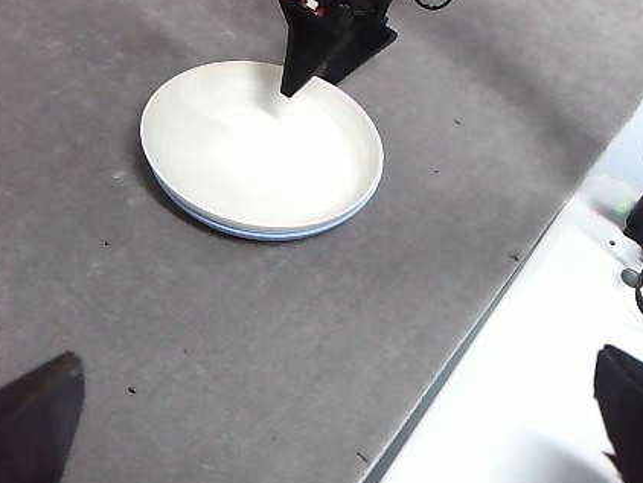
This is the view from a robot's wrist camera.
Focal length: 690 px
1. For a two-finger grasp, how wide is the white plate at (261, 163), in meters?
approx. 0.201 m
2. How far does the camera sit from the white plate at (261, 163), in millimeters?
approx. 592 mm
